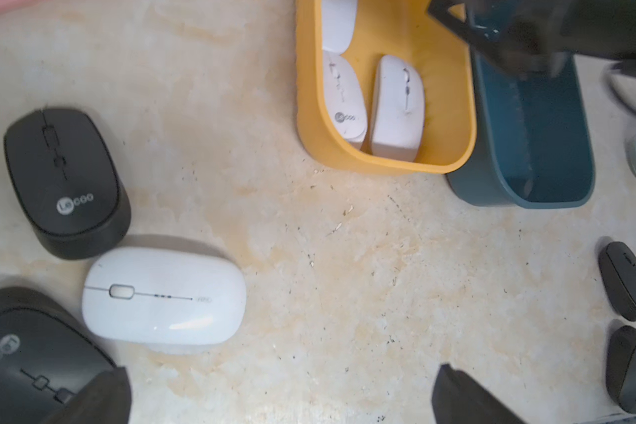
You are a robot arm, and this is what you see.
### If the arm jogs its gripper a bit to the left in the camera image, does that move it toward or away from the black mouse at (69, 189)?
toward

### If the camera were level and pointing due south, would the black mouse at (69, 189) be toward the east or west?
east

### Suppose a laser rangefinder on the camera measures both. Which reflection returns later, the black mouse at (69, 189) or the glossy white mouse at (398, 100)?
the glossy white mouse

